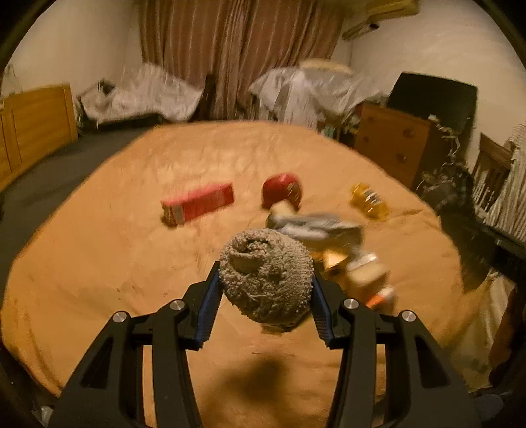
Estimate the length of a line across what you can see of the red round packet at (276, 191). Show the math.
Physical size ≈ 7.7 cm
Endpoints: (261, 191), (302, 192)
Apparent size = √((302 - 261)² + (192 - 191)²) = 41 px
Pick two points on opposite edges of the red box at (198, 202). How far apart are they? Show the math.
Physical size ≈ 5.2 cm
Endpoints: (194, 189), (203, 215)
Apparent size = √((203 - 194)² + (215 - 189)²) = 28 px
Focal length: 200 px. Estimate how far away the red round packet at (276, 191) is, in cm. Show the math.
Depth = focal length · physical size / apparent size = 200 · 7.7 / 41 = 37.6 cm
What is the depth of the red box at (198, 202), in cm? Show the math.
Depth = focal length · physical size / apparent size = 200 · 5.2 / 28 = 37.1 cm
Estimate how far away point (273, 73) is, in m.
1.922
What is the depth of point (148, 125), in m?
1.353
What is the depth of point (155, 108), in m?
1.541
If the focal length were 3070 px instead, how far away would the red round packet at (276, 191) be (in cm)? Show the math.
Depth = focal length · physical size / apparent size = 3070 · 7.7 / 41 = 576.6 cm
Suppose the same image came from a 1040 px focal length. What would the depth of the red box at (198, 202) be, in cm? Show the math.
Depth = focal length · physical size / apparent size = 1040 · 5.2 / 28 = 193.1 cm
